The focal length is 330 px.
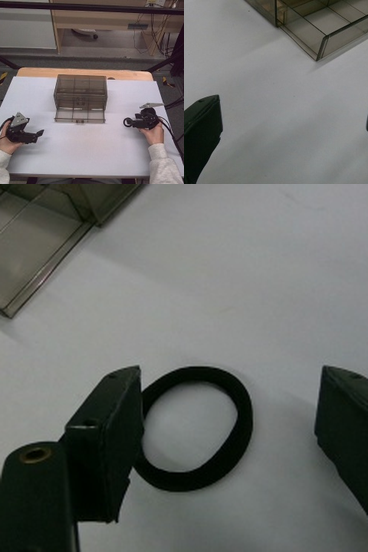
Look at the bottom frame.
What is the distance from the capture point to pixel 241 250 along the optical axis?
6.23 inches

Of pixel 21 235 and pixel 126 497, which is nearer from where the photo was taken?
pixel 126 497

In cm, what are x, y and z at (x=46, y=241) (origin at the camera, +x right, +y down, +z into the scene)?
(-7.6, -7.0, 18.8)

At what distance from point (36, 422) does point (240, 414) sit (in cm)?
8.3

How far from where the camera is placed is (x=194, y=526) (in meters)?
0.109

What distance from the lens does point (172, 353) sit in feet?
0.460

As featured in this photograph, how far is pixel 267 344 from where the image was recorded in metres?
0.133

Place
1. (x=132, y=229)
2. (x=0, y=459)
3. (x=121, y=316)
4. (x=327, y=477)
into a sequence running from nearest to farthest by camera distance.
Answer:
1. (x=327, y=477)
2. (x=0, y=459)
3. (x=121, y=316)
4. (x=132, y=229)

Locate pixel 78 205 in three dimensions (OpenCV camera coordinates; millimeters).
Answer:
(-54, -84, 174)

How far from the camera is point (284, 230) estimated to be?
15.8 centimetres

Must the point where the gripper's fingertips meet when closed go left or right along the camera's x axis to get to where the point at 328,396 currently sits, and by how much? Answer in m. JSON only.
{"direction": "right", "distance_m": 0.024}

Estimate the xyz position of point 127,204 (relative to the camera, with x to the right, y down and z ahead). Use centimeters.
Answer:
(-3.1, -9.2, 19.0)

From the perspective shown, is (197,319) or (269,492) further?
(197,319)

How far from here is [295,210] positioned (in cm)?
16.3

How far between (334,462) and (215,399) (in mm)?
47

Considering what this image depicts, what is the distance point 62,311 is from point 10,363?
3.3 cm

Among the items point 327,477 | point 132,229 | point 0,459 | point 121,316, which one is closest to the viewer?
point 327,477

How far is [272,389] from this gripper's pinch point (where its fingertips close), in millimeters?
22

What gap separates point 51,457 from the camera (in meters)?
0.063

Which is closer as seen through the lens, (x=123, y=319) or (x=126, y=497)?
(x=126, y=497)

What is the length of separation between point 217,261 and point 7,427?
11.7cm

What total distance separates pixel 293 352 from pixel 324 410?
0.044m

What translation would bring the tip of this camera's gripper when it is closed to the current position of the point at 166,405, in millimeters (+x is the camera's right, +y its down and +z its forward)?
(-21, 8, 18)

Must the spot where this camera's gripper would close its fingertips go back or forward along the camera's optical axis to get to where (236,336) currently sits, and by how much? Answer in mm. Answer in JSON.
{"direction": "forward", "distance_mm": 26}

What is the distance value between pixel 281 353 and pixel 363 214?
0.282ft

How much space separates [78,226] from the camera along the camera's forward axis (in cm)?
18.6

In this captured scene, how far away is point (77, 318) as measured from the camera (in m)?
0.159
